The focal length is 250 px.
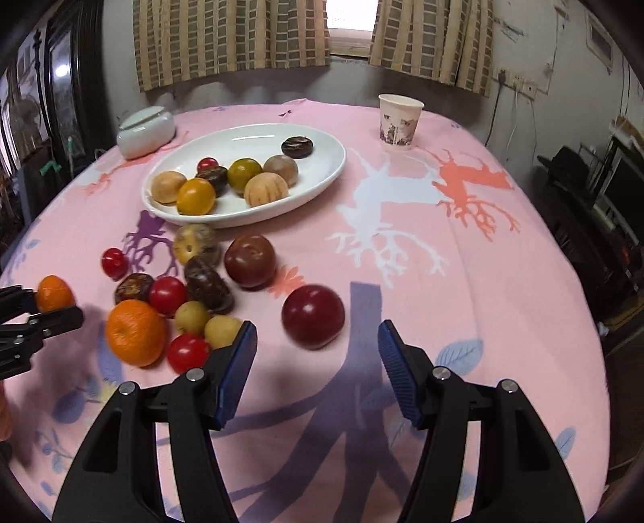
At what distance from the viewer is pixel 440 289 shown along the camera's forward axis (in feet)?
0.59

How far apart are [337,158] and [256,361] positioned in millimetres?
237

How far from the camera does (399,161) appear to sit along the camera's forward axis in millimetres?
320

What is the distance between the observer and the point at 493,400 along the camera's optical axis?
60mm

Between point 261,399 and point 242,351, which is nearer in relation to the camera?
point 242,351

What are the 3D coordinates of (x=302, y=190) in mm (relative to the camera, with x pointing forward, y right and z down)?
(262, -18, -79)

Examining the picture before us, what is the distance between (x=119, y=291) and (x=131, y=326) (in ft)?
0.20

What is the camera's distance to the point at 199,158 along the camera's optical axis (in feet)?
1.05

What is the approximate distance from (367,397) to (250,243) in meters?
0.13

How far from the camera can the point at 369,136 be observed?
0.38 meters

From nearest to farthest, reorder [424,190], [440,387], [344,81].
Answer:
1. [440,387]
2. [424,190]
3. [344,81]

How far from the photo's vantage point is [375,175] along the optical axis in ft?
0.96

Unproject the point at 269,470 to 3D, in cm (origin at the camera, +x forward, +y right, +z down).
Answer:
(10.1, -2.8, 11.8)

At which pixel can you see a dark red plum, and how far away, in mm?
[313,316], 138 mm

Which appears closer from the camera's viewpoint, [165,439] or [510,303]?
[165,439]

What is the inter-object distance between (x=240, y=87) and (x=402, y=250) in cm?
107.2

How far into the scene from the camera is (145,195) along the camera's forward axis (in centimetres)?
22.0

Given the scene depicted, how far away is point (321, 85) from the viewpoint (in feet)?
2.71
